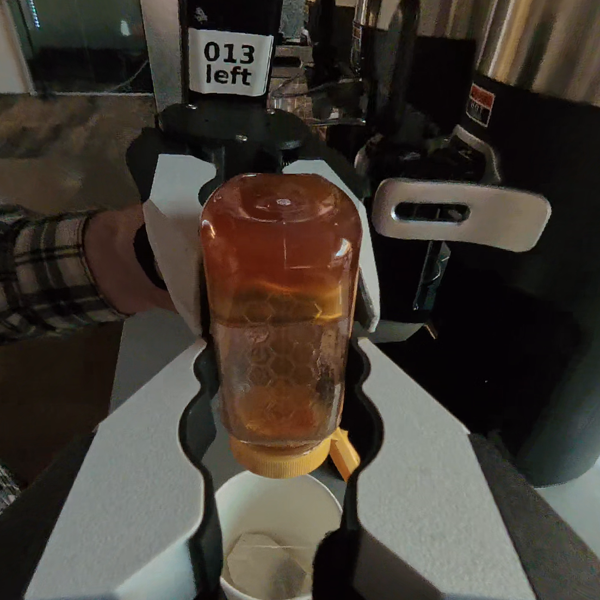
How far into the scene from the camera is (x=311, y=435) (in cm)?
13.2

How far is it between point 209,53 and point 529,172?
196 millimetres

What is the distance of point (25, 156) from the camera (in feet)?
13.77

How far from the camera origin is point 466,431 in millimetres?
90

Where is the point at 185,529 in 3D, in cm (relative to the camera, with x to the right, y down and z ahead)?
(-1.9, 3.7, 6.4)

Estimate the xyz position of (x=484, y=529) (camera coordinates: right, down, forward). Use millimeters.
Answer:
(30, 38, 67)

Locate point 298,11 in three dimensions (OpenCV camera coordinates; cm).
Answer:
(-0.7, -68.1, 123.4)

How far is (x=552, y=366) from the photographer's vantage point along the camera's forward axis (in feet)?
1.12

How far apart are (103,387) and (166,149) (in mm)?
1920

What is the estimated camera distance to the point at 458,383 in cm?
46.3

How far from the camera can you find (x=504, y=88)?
0.983 ft

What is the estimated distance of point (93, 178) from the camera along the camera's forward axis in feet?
12.60

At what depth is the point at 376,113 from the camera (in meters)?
0.32

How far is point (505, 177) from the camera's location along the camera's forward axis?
0.30 m
